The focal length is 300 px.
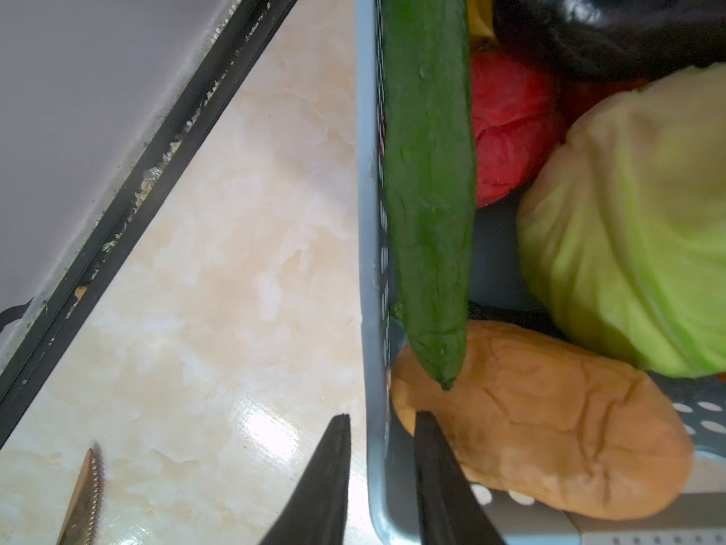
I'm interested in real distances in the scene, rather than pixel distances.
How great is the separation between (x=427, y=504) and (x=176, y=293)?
0.558 feet

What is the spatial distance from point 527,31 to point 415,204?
6.7cm

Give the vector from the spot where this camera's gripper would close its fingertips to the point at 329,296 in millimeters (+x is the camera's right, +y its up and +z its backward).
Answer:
(-23, 35, -81)

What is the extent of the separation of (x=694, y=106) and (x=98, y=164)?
0.302 metres

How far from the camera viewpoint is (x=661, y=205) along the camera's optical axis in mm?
74

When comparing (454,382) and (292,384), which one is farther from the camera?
(292,384)

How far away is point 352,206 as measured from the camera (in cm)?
17.3

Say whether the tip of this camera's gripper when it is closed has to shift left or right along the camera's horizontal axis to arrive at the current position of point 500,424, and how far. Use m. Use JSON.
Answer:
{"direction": "right", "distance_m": 0.035}

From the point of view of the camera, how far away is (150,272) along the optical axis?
0.597 ft

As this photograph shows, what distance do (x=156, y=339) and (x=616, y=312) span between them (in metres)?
0.220

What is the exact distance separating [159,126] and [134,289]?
11.5 cm

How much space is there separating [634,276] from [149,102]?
0.284 m

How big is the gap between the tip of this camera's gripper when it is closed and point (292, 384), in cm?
9.7

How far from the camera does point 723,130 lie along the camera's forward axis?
0.224 ft

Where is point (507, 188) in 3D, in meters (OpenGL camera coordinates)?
(0.057, 0.031, -0.114)

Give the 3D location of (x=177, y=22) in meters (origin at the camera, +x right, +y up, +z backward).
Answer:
(-0.119, 0.149, -0.195)

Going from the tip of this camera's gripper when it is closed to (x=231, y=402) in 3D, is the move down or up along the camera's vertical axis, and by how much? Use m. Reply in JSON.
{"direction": "down", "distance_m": 0.023}

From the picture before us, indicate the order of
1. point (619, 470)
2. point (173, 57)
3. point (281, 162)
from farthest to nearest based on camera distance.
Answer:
1. point (173, 57)
2. point (281, 162)
3. point (619, 470)

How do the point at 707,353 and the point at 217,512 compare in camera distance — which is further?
the point at 217,512

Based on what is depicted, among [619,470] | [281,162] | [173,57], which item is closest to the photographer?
[619,470]

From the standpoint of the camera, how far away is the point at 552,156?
4.05 inches

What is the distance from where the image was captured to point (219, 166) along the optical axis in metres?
0.176

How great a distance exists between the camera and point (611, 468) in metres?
0.077

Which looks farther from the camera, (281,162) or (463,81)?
(281,162)

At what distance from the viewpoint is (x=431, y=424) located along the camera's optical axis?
8.5cm

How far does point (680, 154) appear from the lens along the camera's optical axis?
0.239 ft

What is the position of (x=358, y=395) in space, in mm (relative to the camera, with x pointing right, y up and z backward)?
(-2, -66, -179)
